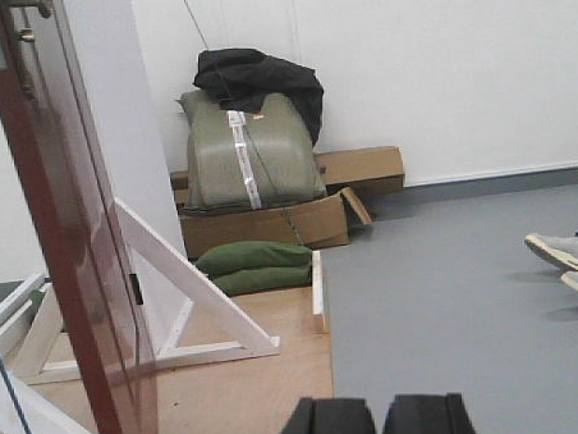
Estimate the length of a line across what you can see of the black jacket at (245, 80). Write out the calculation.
Physical size: about 62.0 cm
Edge pixels: (198, 62), (321, 110)
Size in pixels = sqrt((321 - 198)^2 + (110 - 62)^2) = 132 px
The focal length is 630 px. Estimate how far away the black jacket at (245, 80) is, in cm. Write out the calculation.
Depth = focal length * physical size / size in pixels = 630 * 62.0 / 132 = 295.9 cm
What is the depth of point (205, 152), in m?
2.860
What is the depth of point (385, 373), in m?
1.932
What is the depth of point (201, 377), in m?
1.993
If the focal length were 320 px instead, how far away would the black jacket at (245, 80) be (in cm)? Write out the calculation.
Depth = focal length * physical size / size in pixels = 320 * 62.0 / 132 = 150.3 cm
